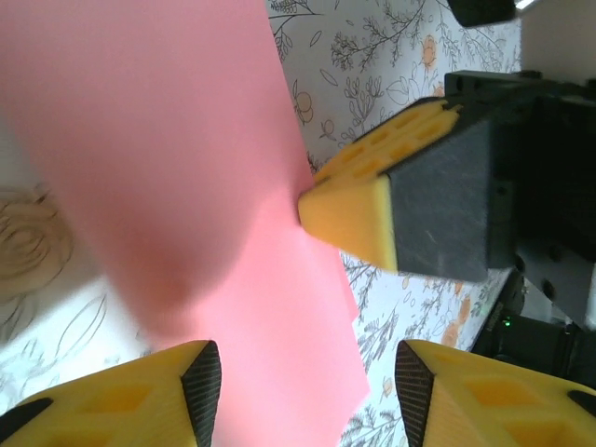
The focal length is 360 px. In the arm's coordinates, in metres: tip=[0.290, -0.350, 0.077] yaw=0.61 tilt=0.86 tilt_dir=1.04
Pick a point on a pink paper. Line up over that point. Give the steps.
Pink paper: pixel (150, 107)
Going straight down, the gripper lands at: (198, 307)
Offset right in the picture ≈ -0.013 m
Offset up in the picture ≈ 0.069 m
Picture right, in the arm's axes = (cos(yaw), sin(yaw)) = (cos(0.61), sin(0.61)) = (0.820, 0.573)
Picture up, in the arm's axes = (-sin(yaw), cos(yaw)) = (-0.573, 0.820)
Move = offset right · picture right + offset up · picture up = -0.013 · (0.820, 0.573) + 0.069 · (-0.573, 0.820) = (-0.050, 0.049) m
New position = tip + move = (0.290, -0.350) + (-0.050, 0.049) = (0.240, -0.301) m
Length of the move = √((-0.050)² + 0.049²) = 0.070 m
Lined up to begin with (within 0.02 m)? 0.070 ≥ 0.02, so no
